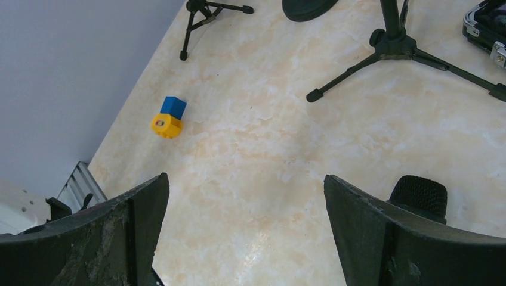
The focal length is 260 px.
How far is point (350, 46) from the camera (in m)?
0.368
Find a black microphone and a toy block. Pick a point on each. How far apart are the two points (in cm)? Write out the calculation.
Black microphone: at (419, 196), depth ~ 22.8 cm
Toy block: at (174, 105), depth ~ 51.2 cm
Difference across the image ~ 32.9 cm
Depth difference = 51.2 - 22.8 = 28.4 cm
Distance = sqrt(difference across the image**2 + depth difference**2) = sqrt(32.9**2 + 28.4**2) = 43.5 cm
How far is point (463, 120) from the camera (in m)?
0.264
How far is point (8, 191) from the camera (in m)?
0.355
